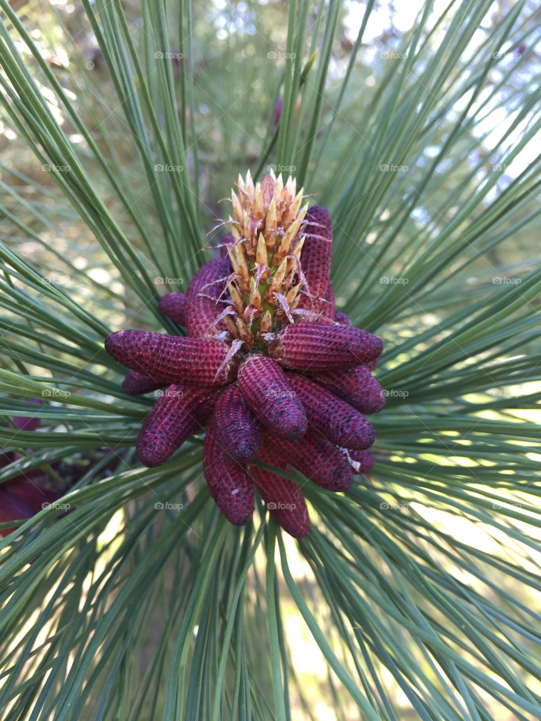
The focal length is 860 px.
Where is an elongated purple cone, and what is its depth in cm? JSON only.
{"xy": [172, 357], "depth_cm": 18.7}
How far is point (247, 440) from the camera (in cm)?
17.8
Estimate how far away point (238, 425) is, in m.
0.18
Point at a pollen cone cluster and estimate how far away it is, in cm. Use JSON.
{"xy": [261, 363], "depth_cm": 19.2}
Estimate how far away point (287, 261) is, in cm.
19.8
